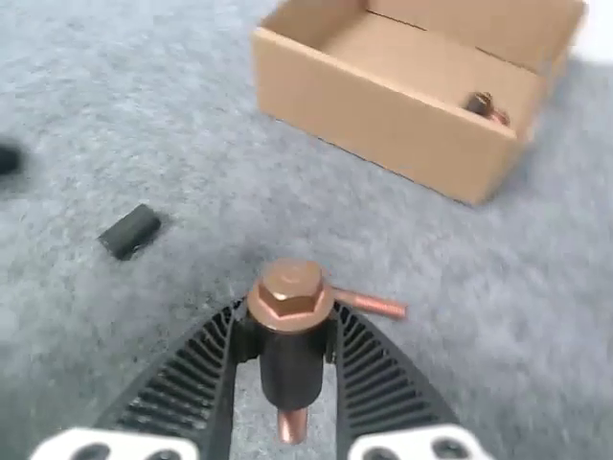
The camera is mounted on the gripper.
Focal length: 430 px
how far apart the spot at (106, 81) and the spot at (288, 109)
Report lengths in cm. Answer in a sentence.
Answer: I'd say 15.5 cm.
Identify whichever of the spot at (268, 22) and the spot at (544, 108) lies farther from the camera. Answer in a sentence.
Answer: The spot at (544, 108) is the farther one.
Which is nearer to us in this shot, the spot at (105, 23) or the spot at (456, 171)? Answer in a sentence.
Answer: The closer one is the spot at (456, 171).
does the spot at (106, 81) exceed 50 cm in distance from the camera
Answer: No.
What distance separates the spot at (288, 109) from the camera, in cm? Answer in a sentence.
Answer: It's about 32.8 cm away.
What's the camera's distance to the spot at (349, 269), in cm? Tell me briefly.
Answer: About 26.8 cm.
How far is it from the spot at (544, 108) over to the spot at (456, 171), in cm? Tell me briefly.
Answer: Approximately 14.8 cm.
